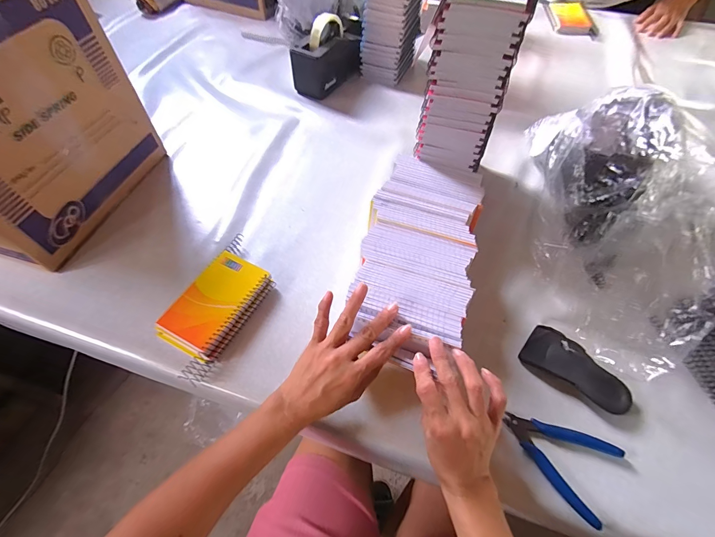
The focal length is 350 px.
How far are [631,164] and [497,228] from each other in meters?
0.18

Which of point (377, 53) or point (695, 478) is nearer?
point (695, 478)

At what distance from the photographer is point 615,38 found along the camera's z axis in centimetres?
86.0

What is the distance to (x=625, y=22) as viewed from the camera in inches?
35.28

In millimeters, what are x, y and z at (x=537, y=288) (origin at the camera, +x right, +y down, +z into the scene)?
(244, 27, 481)

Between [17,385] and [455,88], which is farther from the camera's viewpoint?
[17,385]

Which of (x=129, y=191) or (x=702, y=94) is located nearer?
(x=129, y=191)

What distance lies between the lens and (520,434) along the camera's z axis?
38.6cm

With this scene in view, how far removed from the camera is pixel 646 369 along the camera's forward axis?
1.230 ft

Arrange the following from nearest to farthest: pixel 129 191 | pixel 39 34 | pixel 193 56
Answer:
1. pixel 39 34
2. pixel 129 191
3. pixel 193 56

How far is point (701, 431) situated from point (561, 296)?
192mm

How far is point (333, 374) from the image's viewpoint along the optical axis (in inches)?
13.63

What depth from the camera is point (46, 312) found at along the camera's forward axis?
47.0 cm

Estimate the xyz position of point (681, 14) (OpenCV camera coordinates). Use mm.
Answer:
(796, -625, 870)

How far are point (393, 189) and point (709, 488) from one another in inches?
18.67

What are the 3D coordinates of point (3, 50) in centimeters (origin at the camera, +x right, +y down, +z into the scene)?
(-38.9, -24.0, 37.8)

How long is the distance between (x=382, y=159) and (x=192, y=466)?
0.53m

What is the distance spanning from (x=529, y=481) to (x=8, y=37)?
738mm

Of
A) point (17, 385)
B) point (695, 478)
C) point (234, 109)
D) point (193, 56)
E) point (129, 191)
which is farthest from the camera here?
point (17, 385)

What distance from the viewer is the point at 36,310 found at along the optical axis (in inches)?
18.61

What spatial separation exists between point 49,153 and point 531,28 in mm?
1038

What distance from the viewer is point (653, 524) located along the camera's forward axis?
0.35 meters

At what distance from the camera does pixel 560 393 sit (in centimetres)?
42.0
